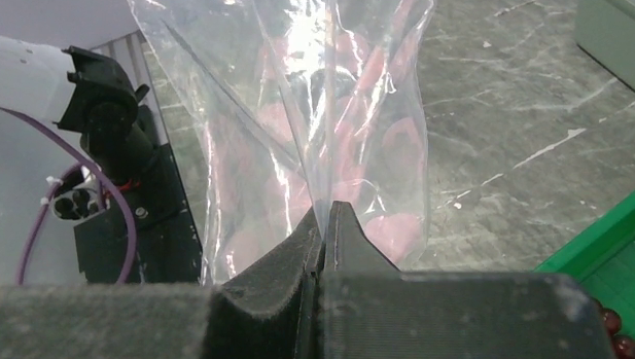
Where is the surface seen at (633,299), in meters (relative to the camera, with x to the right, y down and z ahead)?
(0.270, 0.103, 0.365)

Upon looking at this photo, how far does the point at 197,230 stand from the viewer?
502 mm

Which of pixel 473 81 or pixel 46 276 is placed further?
pixel 473 81

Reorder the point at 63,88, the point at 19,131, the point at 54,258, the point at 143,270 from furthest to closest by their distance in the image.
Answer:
1. the point at 19,131
2. the point at 54,258
3. the point at 143,270
4. the point at 63,88

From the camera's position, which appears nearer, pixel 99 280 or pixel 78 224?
pixel 99 280

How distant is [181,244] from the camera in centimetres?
49.2

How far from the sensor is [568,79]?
519 millimetres

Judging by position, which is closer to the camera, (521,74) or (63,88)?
(63,88)

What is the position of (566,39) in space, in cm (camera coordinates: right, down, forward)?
(33.1, -18.5, 55.8)

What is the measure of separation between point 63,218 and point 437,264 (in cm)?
42.3

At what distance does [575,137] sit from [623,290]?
17.6cm

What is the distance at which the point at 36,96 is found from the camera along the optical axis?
0.43 metres

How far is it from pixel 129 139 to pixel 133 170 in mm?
41

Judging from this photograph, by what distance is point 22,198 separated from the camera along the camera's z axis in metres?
0.58

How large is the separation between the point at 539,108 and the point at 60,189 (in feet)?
1.93

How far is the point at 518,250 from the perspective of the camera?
1.356 feet

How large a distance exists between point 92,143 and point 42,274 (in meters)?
0.16

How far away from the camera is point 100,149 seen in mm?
486

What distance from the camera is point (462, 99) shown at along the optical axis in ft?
1.75

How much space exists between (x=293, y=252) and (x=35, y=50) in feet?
1.42

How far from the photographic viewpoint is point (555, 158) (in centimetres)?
46.0

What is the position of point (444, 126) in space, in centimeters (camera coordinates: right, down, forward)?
(15.0, -6.3, 51.6)

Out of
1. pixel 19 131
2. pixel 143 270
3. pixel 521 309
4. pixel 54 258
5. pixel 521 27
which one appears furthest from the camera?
pixel 19 131
